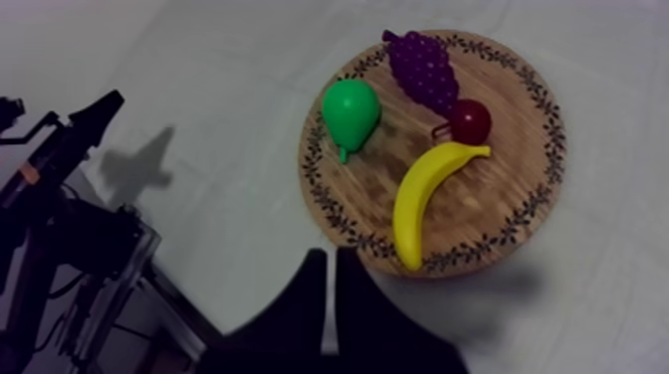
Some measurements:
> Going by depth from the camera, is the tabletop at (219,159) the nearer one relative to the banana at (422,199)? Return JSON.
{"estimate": false}
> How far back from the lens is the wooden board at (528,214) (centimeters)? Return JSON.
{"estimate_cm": 35.2}
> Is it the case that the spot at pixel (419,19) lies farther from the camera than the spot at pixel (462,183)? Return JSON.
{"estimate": true}
